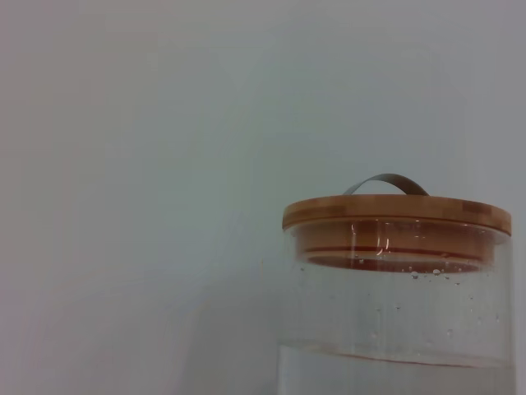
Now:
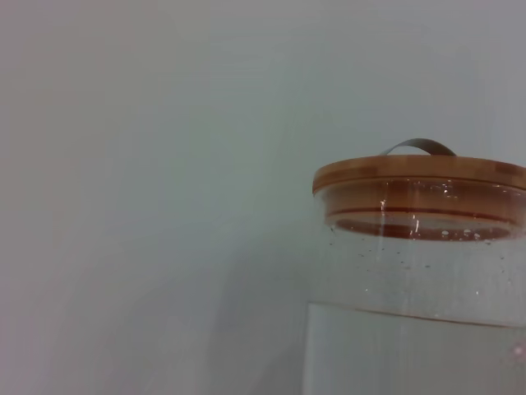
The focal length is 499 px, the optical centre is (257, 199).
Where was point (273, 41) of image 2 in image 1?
[243, 75]
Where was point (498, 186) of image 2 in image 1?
[466, 225]
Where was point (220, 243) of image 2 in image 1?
[191, 281]
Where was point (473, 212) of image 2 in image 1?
[442, 251]
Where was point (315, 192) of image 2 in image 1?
[285, 228]
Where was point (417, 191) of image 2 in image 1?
[385, 230]
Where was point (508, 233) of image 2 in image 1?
[477, 271]
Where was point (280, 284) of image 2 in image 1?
[253, 321]
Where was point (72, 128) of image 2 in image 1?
[37, 165]
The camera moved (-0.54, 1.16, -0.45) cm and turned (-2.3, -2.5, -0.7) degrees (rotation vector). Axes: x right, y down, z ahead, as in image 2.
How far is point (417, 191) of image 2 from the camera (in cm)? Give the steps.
Match in image 1: (385, 230)
Lens distortion: small
Corrected for the turn = (385, 230) rotated by (2.3, 2.5, 0.7) degrees = (408, 212)
Shift in y = 212 − 191 = 21 px
Pixels from centre = 212 − 199 = 13 px
Depth = (focal length × move down − pixels from centre × move ahead) ÷ shift = (499 × 1.16 − 13 × (-0.45)) ÷ 21 = (578.84 − (-5.85)) ÷ 21 = 584.69 ÷ 21 = 27.8 cm
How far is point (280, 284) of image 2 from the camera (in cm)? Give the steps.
Match in image 1: (253, 321)
Lens distortion: small
Corrected for the turn = (253, 321) rotated by (2.3, 2.5, 0.7) degrees = (273, 300)
Shift in y = 300 − 284 = 16 px
Pixels from centre = 300 − 199 = 101 px
Depth = (focal length × move down − pixels from centre × move ahead) ÷ shift = (499 × 1.16 − 101 × (-0.45)) ÷ 16 = (578.84 − (-45.45)) ÷ 16 = 624.29 ÷ 16 = 39.0 cm
